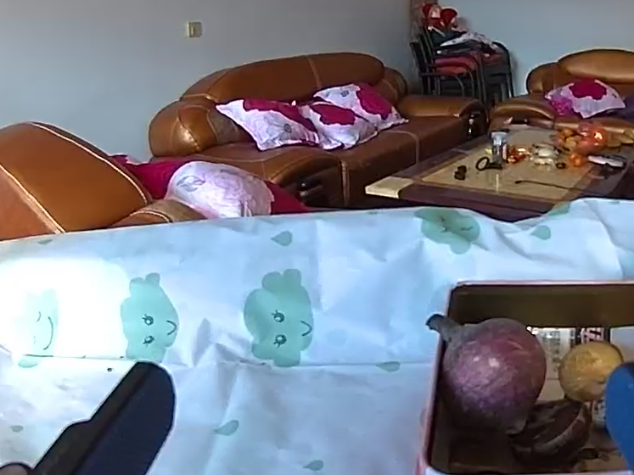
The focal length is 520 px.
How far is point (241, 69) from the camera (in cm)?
279.5
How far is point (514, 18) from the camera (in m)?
4.186
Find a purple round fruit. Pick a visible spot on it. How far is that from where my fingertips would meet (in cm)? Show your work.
Where the fingertips would meet: pixel (385, 353), depth: about 13.1 cm
Purple round fruit: pixel (494, 367), depth: about 20.3 cm
Ahead = object depth - fingertip depth = 20.3 - 13.1 = 7.2 cm
Right of the fingertips: about 4.4 cm
Down from the fingertips: about 2.6 cm
Straight-line distance = sqrt(ahead^2 + right^2 + down^2) = sqrt(7.2^2 + 4.4^2 + 2.6^2) = 8.8 cm
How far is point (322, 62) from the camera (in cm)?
330.5
